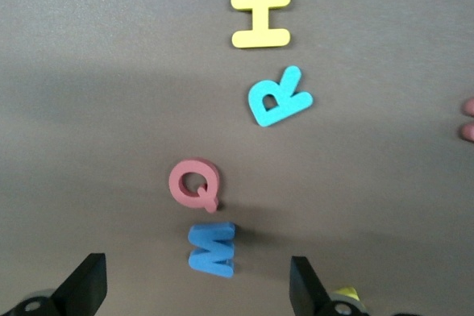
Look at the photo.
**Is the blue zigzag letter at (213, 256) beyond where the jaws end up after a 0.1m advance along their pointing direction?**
Nope

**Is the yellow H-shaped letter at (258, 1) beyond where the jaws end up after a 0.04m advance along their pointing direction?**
Nope

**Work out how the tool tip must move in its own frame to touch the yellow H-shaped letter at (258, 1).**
Right by 32mm, up by 143mm, forward by 15mm

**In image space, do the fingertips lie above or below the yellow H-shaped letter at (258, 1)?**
Below

